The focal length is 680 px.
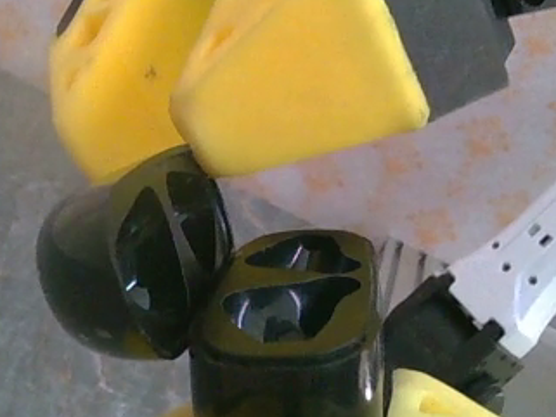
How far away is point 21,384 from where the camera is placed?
457mm

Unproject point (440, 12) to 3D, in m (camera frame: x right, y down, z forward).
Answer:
(0.028, -0.033, 0.113)

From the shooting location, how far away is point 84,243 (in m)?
0.073

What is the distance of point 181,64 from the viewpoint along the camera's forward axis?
0.144 metres

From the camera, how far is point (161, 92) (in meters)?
0.140

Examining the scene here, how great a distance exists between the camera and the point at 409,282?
29.13 inches

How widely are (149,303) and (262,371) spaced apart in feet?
0.050

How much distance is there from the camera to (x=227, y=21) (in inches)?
4.07

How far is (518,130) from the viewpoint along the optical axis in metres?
0.718

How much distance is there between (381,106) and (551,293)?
0.355m

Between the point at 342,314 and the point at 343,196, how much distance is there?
2.394 feet

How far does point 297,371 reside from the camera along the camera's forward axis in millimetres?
65

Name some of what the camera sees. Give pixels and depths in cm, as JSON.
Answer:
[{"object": "black charging case", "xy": [283, 379], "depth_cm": 6.5}]

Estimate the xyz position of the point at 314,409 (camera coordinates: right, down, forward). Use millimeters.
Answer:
(3, 19, 66)

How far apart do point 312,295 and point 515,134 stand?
27.13 inches

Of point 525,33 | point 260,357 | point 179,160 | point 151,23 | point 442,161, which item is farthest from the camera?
point 442,161

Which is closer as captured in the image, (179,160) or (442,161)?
(179,160)

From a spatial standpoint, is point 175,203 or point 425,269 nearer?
point 175,203
